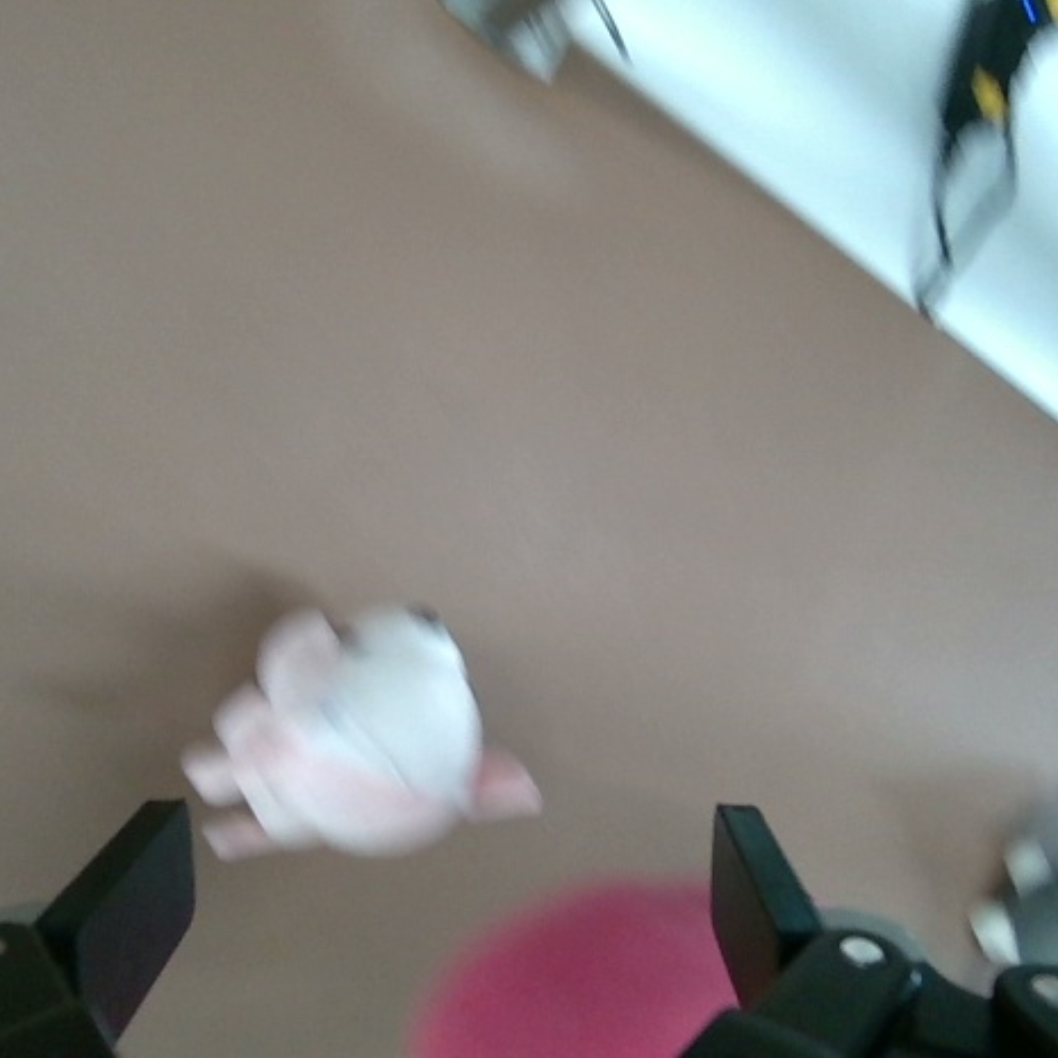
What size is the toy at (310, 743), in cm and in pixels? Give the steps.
True size ≈ 12.8 cm
Edge pixels: (190, 780), (471, 696)
Size in pixels = sqrt((471 - 190)^2 + (780 - 696)^2) = 293 px
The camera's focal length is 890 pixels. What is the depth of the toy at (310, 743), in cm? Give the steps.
Distance from the camera = focal length * true size / size in pixels = 890 * 12.8 / 293 = 38.9 cm
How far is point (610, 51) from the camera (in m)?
0.557
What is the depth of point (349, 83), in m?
0.502
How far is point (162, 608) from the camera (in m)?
0.493
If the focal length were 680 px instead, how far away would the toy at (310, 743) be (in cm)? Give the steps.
Distance from the camera = focal length * true size / size in pixels = 680 * 12.8 / 293 = 29.7 cm
